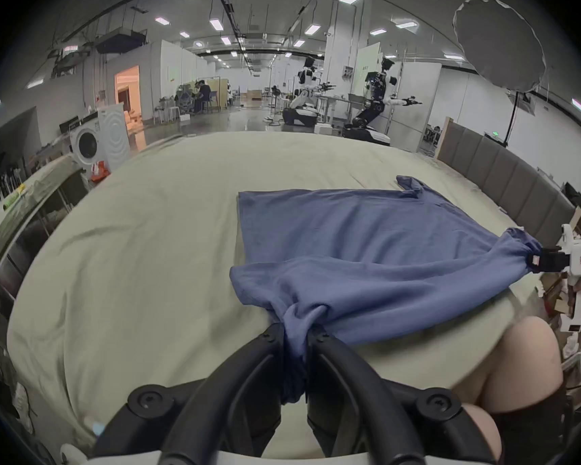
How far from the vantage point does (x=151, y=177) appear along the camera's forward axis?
47.3cm

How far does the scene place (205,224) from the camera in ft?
1.039

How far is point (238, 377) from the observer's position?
5.9cm

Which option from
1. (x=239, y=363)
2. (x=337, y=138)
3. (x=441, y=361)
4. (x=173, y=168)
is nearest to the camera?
(x=239, y=363)

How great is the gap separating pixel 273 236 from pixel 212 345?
169 millimetres

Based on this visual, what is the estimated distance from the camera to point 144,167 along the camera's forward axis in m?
0.546

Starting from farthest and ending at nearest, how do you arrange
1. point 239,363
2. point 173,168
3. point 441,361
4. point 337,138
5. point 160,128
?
point 160,128, point 337,138, point 173,168, point 441,361, point 239,363

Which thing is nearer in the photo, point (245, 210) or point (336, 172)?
point (245, 210)

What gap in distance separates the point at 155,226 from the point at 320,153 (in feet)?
2.048

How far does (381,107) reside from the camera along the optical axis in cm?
223.6

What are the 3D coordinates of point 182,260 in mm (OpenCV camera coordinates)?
(-157, 39, 250)

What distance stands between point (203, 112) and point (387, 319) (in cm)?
748.5

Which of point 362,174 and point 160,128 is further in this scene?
point 160,128

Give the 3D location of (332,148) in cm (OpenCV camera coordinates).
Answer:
(18.6, -38.3, 80.6)

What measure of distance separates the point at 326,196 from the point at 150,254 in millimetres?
331

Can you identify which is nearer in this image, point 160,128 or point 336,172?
point 336,172

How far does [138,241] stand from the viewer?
26.7cm

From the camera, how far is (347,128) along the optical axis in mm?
2585

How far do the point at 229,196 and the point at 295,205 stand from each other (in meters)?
0.151

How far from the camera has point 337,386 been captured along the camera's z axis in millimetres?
60

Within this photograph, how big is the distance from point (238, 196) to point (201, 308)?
0.846 ft

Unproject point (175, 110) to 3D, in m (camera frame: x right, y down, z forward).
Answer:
(-3.552, -3.845, 4.536)

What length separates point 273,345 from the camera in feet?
0.258
